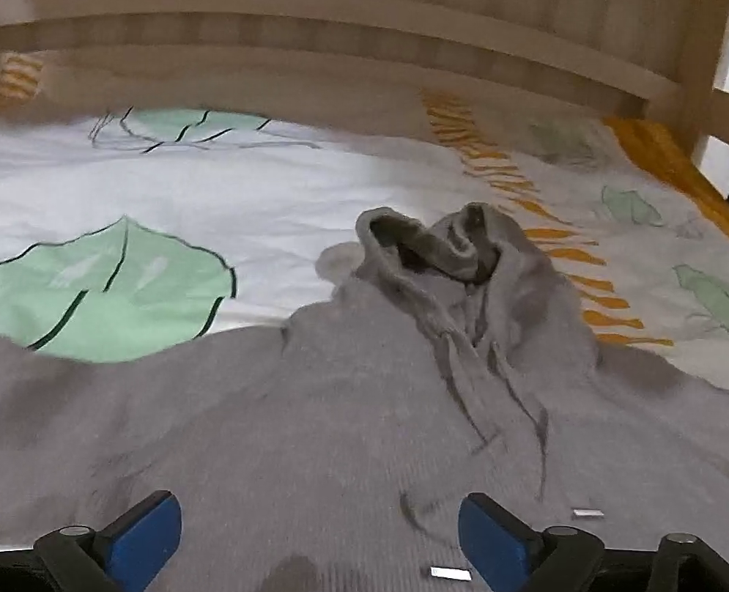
Q: Between point (639, 511) and the wooden headboard located at (327, 35), what's closest to the camera? Answer in JSON.
A: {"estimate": "point (639, 511)"}
Q: Depth estimate for point (21, 516), please. In m, please. Roughly is fine. Answer in JSON.
A: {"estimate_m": 0.18}
Q: distance between point (28, 183) and the wooden headboard located at (327, 35)? In m, please. Roughly is fine. Answer in JSON.
A: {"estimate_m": 0.73}
Q: the depth at the large grey hooded sweater located at (327, 431)? In m, please. Roughly is fine. Answer in JSON.
A: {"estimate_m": 0.27}
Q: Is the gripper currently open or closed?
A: The gripper is open, with its two fingers apart.
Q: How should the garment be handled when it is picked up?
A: Grasp a fold of fabric and lift gently.
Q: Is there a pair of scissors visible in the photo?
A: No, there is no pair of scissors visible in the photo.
